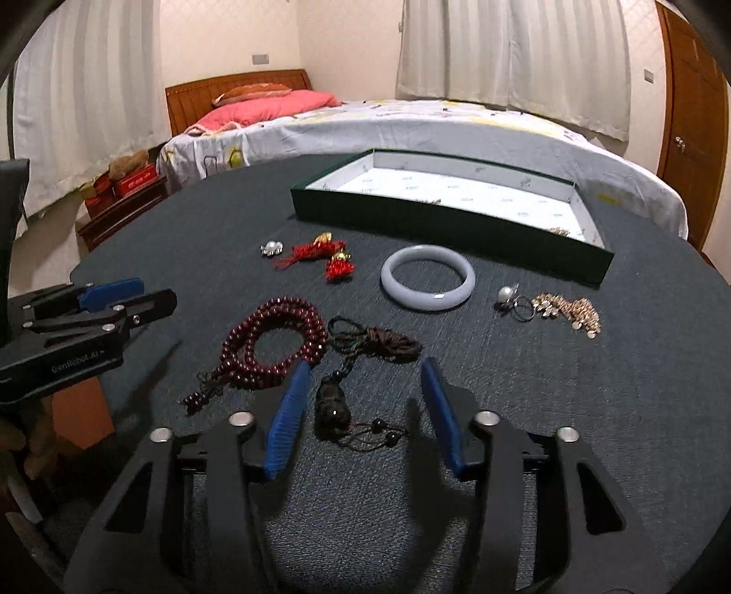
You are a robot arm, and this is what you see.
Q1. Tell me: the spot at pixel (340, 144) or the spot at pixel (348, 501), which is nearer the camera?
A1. the spot at pixel (348, 501)

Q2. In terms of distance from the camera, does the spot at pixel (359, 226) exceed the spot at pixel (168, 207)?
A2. no

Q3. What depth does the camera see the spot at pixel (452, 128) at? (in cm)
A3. 54.3 cm

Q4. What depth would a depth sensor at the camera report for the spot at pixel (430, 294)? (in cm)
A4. 18.0 cm

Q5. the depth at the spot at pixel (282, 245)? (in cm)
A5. 26.4 cm

